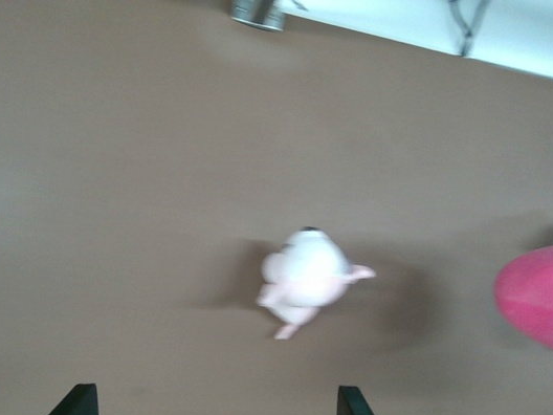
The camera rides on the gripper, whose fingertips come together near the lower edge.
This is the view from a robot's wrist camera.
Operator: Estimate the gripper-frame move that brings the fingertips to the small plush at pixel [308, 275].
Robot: Go 9.8 centimeters right, 0.2 centimeters up and 39.0 centimeters forward.
